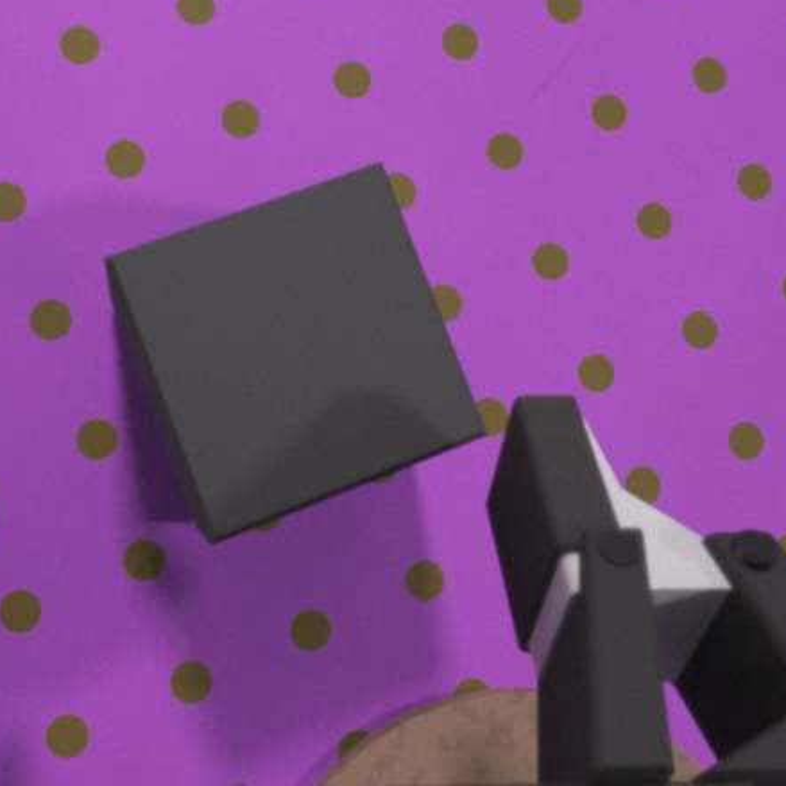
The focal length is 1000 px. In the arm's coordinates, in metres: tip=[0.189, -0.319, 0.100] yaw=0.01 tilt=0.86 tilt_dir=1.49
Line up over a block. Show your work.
Block: pixel (292, 351)
Going straight down, the gripper lands at: (235, 455)
Gap right in the image ≈ 0.009 m
Gap up in the image ≈ 0.015 m
Image right, in the arm's axes = (cos(yaw), sin(yaw)) = (cos(0.01), sin(0.01)) = (1.000, 0.010)
Image up, in the arm's axes = (-sin(yaw), cos(yaw)) = (-0.010, 1.000)
Move = gap right × image right + gap up × image up = 0.009 × (1.000, 0.010) + 0.015 × (-0.010, 1.000) = (0.009, 0.015) m
New position = tip + move = (0.189, -0.319) + (0.009, 0.015) = (0.198, -0.304) m
Length of the move = √(0.009² + 0.015²) = 0.017 m
Lined up before moving (within 0.02 m)? 0.017 < 0.02, so yes
